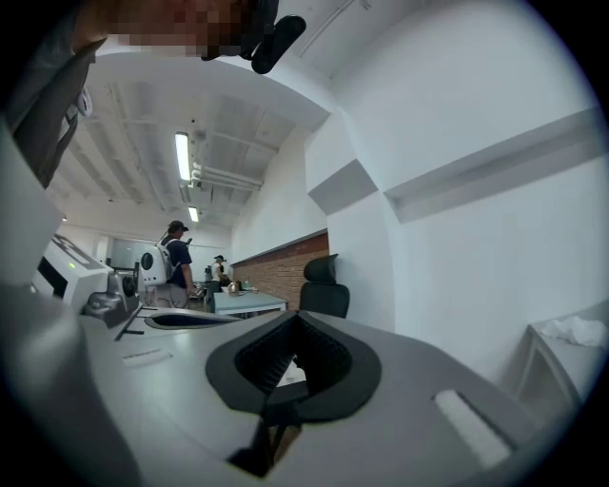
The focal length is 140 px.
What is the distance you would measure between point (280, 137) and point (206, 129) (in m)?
1.19

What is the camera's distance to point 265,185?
2565 millimetres

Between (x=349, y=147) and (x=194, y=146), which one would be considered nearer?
(x=349, y=147)

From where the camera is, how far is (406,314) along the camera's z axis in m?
0.63

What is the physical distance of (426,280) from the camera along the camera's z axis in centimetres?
61.0

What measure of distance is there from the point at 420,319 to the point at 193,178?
11.880ft

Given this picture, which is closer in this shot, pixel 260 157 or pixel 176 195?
pixel 260 157

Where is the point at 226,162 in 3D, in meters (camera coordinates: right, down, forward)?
(-1.545, -1.596, 2.492)

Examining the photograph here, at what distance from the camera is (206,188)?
2951mm

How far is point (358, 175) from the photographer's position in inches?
27.88

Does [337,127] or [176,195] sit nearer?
[337,127]

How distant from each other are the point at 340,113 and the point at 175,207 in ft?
20.10

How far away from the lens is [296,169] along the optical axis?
5.368ft

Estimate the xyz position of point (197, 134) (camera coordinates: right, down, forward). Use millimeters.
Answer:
(-1534, -1543, 1506)

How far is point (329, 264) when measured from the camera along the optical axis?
76.3 centimetres

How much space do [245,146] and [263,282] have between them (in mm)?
2509

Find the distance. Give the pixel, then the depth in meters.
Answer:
[175, 256], 1.277 meters

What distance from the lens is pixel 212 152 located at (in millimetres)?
2196
